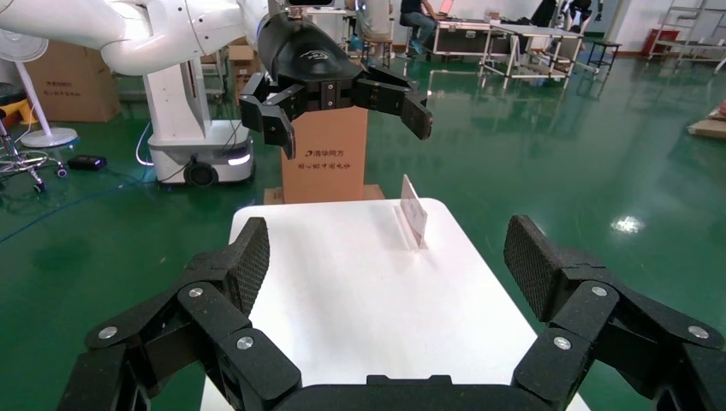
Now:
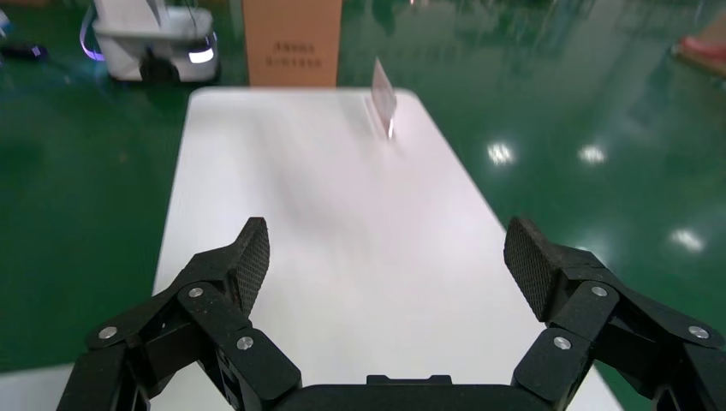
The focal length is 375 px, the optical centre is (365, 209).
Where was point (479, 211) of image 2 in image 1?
[515, 324]
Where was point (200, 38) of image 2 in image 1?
[239, 144]
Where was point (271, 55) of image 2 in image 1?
[303, 162]
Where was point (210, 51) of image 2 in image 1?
[247, 156]
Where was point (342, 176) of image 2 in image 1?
[376, 290]
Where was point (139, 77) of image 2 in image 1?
[182, 180]
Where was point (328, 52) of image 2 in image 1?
[354, 152]
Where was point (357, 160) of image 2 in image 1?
[390, 271]
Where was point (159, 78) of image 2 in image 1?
[200, 181]
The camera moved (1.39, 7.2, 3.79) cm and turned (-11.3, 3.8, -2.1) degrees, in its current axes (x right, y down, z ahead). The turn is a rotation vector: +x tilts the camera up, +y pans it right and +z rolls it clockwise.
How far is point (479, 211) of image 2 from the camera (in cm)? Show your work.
In image 1: (515, 324)
Lens distortion: small
Corrected for the turn = (515, 324) rotated by (11.3, -3.8, 2.1) degrees = (479, 250)
Disparity in y = 250 - 211 = 39 px
Pixels from centre = 250 - 209 = 41 px
Depth = (focal length · move down - pixels from centre · move ahead) / disparity = (375 · 7.2 - 41 · 3.79) / 39 = (2700 - 155.39) / 39 = 2544.61 / 39 = 65.2 cm
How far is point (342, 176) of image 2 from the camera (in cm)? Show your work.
In image 1: (376, 290)
Lens distortion: small
Corrected for the turn = (376, 290) rotated by (11.3, -3.8, 2.1) degrees = (350, 215)
Disparity in y = 215 - 176 = 39 px
Pixels from centre = 215 - 209 = 6 px
Depth = (focal length · move down - pixels from centre · move ahead) / disparity = (375 · 7.2 - 6 · 3.79) / 39 = (2700 - 22.74) / 39 = 2677.26 / 39 = 68.6 cm
